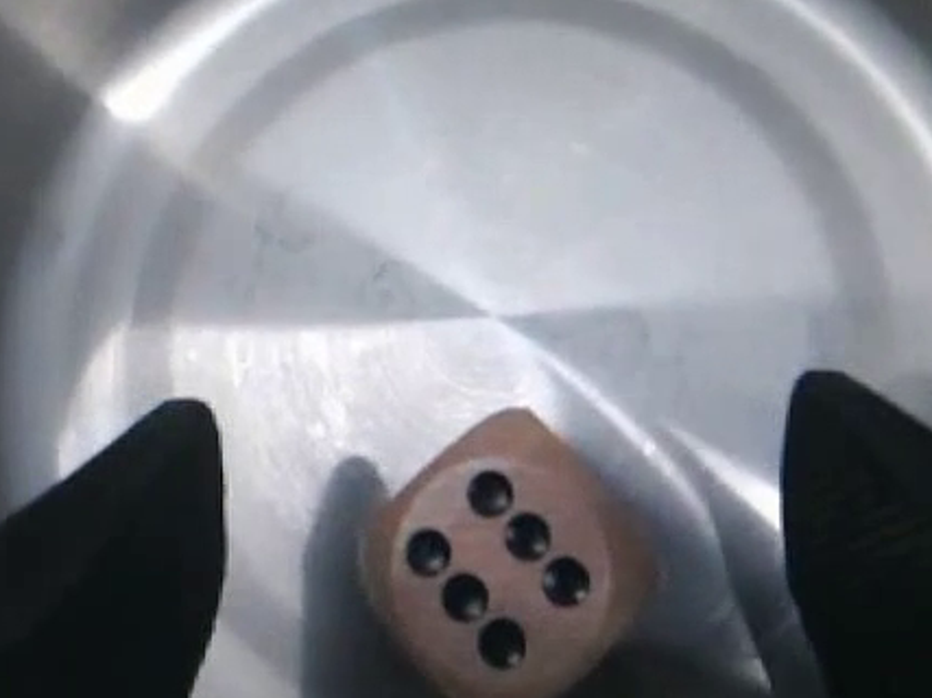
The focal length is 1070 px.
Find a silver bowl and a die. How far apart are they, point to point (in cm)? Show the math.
Silver bowl: pixel (365, 92), depth ≈ 18.1 cm
Die: pixel (507, 568), depth ≈ 12.6 cm
Gap in the image plane ≈ 6.5 cm
Depth gap = 18.1 - 12.6 = 5.5 cm
Distance = √(gap in the image plane² + depth gap²) = √(6.5² + 5.5²) = 8.5 cm
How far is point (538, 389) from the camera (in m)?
0.163
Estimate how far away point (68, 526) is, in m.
0.088
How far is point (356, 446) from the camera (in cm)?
16.4
